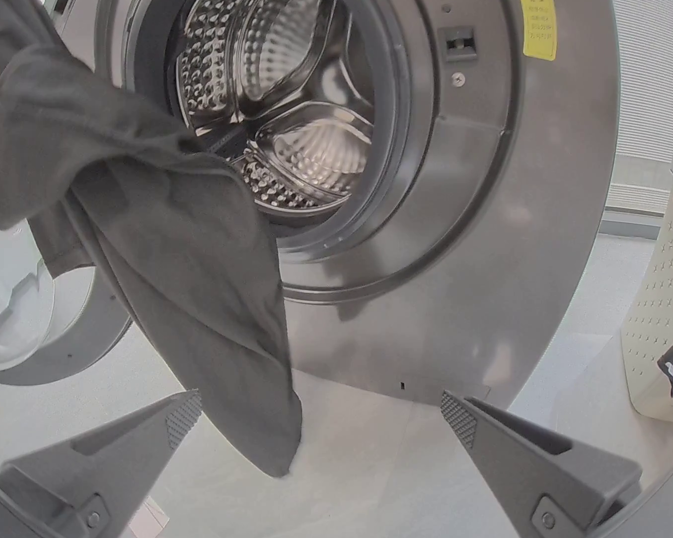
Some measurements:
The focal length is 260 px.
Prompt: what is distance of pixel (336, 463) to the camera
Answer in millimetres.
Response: 350

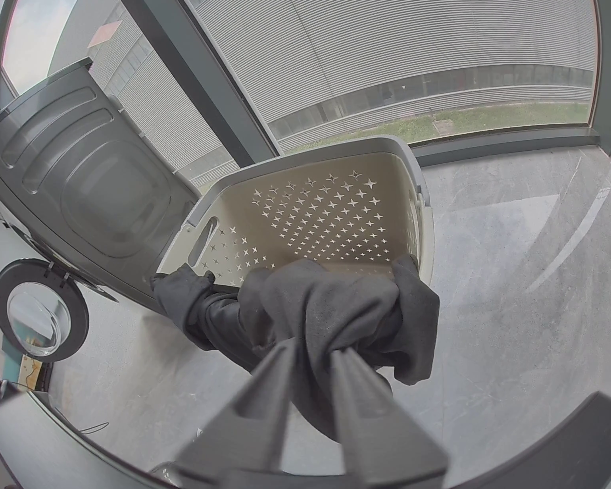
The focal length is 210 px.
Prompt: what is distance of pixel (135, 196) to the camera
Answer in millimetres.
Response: 442

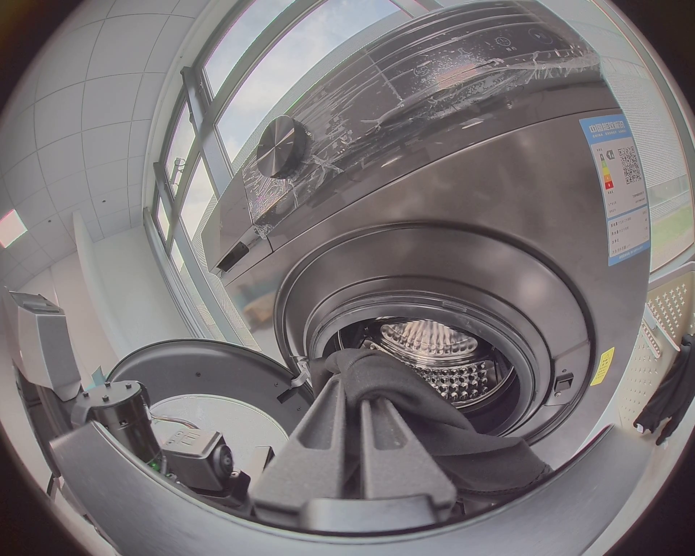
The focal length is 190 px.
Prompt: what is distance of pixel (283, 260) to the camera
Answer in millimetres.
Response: 215

